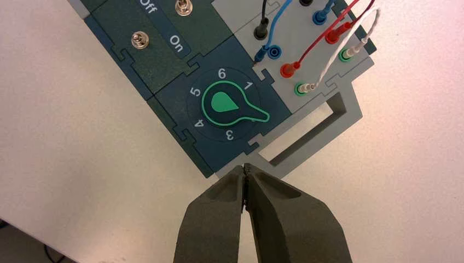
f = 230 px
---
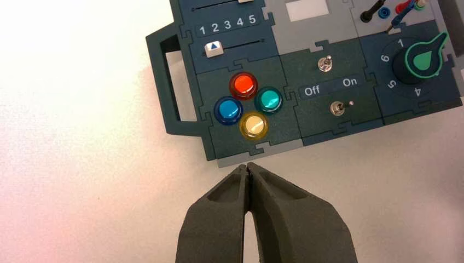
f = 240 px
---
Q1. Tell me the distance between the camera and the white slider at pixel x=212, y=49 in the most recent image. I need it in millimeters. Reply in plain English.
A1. About 265 millimetres from the camera.

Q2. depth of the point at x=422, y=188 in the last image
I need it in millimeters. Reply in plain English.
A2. Its depth is about 354 millimetres.

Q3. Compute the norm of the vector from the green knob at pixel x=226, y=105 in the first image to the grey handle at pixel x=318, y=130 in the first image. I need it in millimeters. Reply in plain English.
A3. Looks like 107 millimetres.

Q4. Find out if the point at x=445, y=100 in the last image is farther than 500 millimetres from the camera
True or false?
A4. false

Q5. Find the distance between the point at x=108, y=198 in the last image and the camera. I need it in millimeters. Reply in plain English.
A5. 302 millimetres, roughly.

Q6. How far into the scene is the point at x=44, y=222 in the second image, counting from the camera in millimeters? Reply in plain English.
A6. Depth: 296 millimetres.

